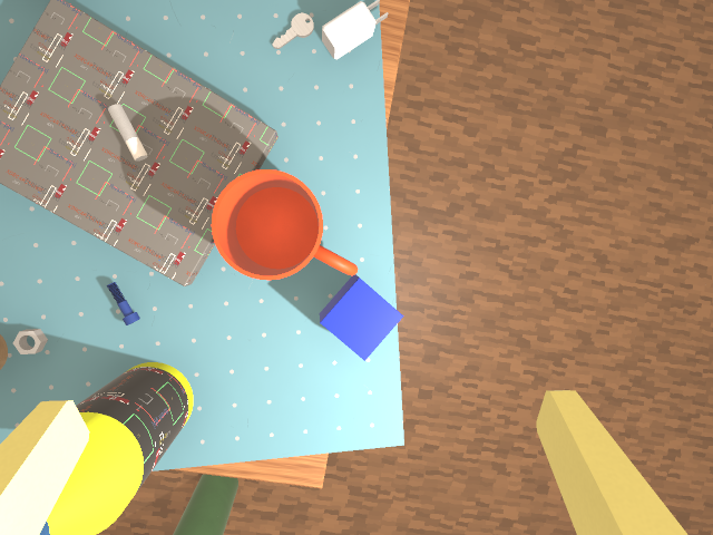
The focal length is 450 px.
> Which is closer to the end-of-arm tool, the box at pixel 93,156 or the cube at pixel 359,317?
cube
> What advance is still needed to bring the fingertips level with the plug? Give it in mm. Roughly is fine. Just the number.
352
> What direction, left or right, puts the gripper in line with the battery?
left
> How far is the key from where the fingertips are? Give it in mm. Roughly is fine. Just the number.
376
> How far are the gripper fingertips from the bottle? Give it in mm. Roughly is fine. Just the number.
227
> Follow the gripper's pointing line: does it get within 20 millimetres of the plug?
Nope
